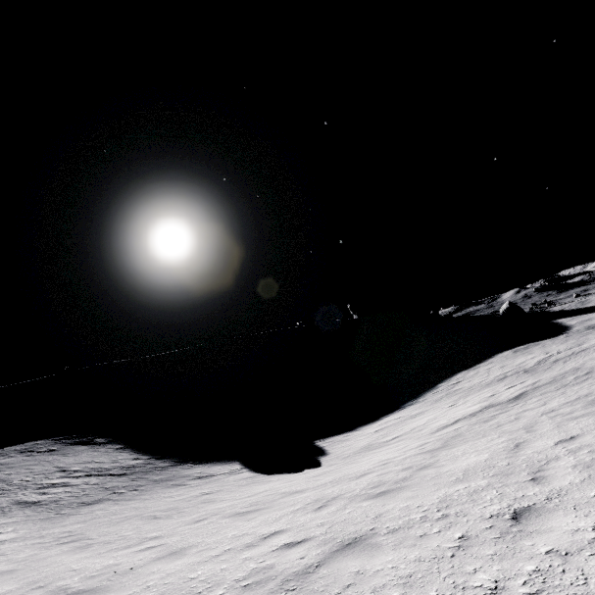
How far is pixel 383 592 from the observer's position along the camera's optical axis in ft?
9.85

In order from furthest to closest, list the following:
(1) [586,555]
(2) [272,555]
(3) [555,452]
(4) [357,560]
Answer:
(3) [555,452], (2) [272,555], (4) [357,560], (1) [586,555]

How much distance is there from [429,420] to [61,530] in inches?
668

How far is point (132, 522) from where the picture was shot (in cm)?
1017

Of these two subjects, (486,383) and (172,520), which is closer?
(172,520)

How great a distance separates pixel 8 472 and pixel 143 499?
608 inches

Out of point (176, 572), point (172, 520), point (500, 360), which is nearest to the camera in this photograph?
point (176, 572)

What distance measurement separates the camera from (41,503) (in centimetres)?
1517

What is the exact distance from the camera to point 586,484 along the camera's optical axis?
4.18m

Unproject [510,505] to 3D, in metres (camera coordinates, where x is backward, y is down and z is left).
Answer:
(-4.22, 2.81, -2.86)

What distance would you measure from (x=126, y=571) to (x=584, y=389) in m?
14.5

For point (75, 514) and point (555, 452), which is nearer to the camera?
point (555, 452)

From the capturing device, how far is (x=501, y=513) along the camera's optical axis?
13.3 feet

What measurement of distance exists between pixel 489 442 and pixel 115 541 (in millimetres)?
10385

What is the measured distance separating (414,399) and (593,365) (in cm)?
1386

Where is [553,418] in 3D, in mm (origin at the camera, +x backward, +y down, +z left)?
(-8849, 3412, -7183)

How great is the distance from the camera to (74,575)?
19.8ft

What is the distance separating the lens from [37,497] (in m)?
16.2

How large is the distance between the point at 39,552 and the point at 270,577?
28.4 ft

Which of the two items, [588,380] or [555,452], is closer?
[555,452]

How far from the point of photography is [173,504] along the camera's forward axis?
39.6ft

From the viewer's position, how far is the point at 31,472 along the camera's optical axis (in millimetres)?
21468

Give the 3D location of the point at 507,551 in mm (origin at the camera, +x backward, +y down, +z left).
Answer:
(-3157, 2573, -2117)
